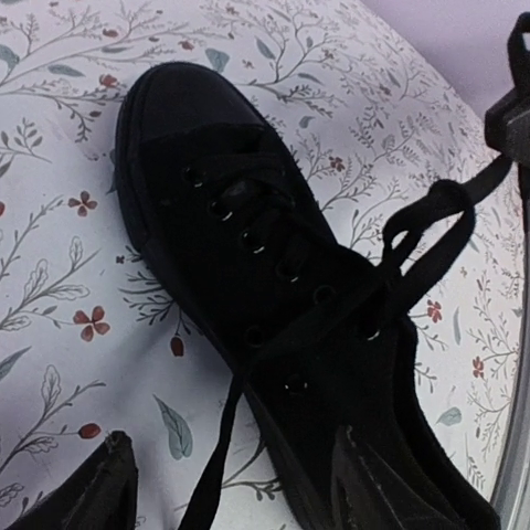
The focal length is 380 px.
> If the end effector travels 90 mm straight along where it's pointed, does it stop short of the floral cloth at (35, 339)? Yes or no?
No.
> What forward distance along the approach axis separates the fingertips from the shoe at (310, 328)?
The remaining forward travel before the fingers are even with the shoe at (310, 328) is 36 mm.
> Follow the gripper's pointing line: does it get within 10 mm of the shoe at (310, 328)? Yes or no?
No.
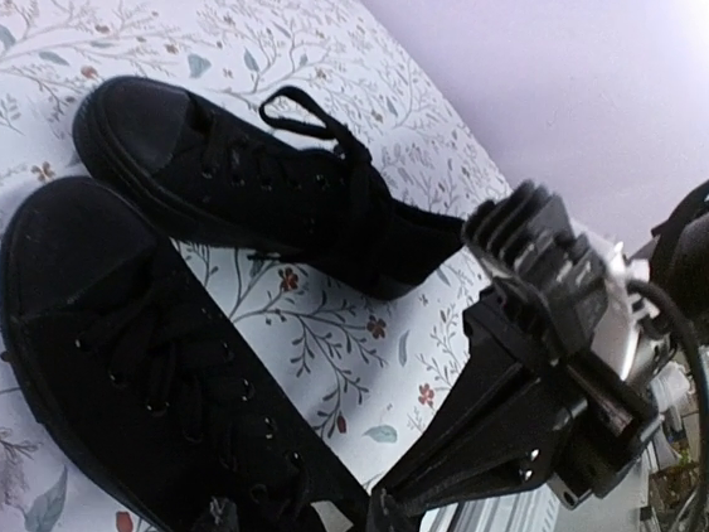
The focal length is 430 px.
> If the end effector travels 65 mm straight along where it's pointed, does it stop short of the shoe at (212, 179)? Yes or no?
Yes.
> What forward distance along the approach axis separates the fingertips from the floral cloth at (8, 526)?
The remaining forward travel before the fingers are even with the floral cloth at (8, 526) is 10 mm.
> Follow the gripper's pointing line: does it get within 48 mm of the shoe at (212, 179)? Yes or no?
No.
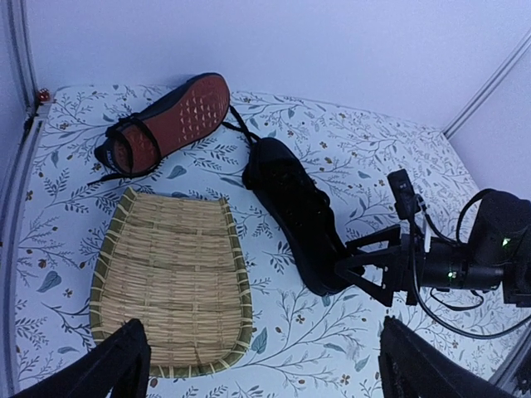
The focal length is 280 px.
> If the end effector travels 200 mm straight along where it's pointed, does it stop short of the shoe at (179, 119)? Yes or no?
Yes.
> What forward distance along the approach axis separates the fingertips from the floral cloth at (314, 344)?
The remaining forward travel before the fingers are even with the floral cloth at (314, 344) is 143 mm.
